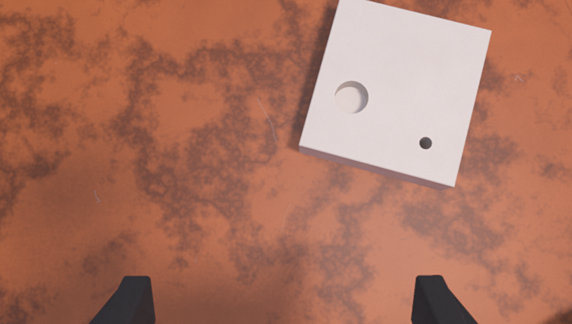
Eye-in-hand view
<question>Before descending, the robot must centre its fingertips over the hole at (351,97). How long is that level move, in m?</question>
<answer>0.085 m</answer>
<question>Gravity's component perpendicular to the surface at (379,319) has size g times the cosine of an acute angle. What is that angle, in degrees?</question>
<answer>0 deg</answer>
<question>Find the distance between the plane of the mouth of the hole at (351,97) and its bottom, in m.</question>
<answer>0.011 m</answer>
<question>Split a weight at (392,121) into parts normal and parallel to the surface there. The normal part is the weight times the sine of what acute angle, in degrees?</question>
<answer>90 deg</answer>
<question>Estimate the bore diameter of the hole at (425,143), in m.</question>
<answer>0.006 m</answer>
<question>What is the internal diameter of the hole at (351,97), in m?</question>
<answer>0.016 m</answer>
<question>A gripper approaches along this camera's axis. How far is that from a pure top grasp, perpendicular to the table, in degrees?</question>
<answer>8 deg</answer>
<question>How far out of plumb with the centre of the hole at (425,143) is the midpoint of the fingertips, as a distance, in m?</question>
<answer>0.085 m</answer>
